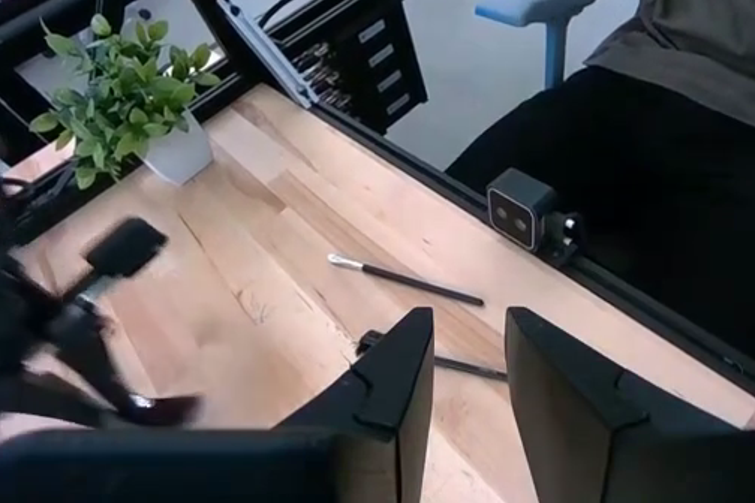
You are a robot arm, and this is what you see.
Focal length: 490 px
**How far does the hand have to reach forward to get level with the green plant? Reply in plain English.**
Looking down the gripper's axis, the fingertips are behind the green plant by 0.348 m.

**What's the planar correction from the current tool axis to the green plant? Reply in plain English.**
To point right at the green plant, I need to shift 0.279 m left and 0.019 m up.

